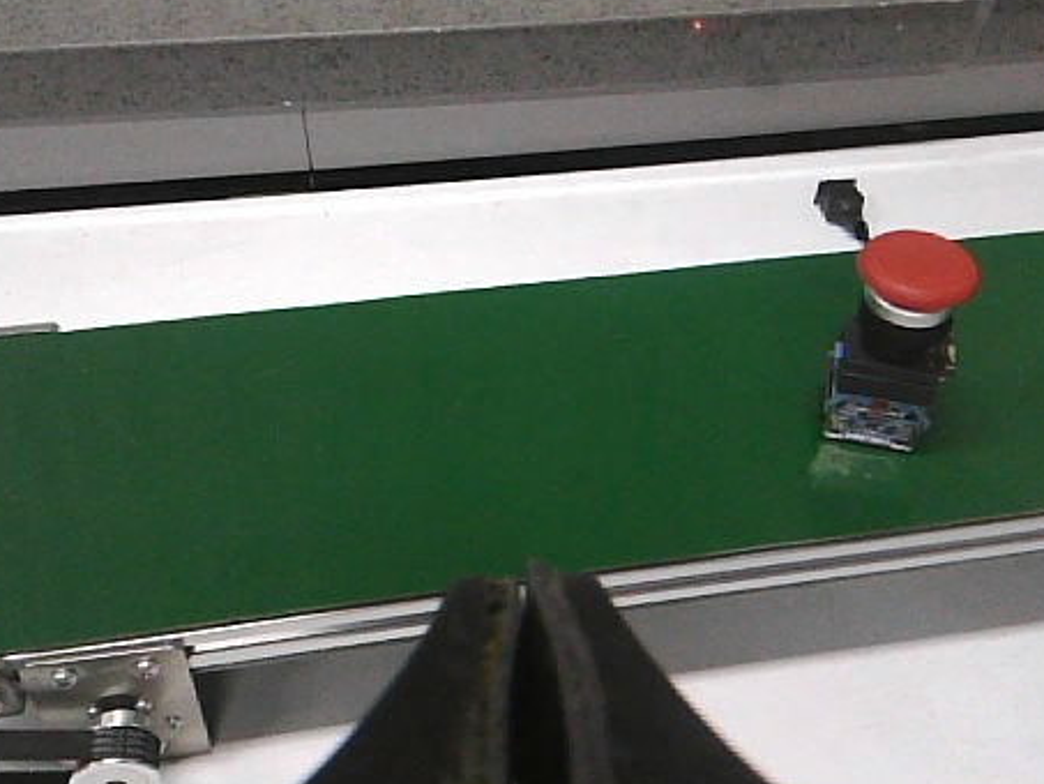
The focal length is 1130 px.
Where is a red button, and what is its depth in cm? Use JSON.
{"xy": [918, 270], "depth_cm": 37.0}
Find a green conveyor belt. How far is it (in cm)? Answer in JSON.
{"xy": [31, 490], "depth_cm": 39.1}
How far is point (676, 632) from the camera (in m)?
0.437
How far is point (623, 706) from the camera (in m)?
0.086
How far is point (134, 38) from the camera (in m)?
0.556
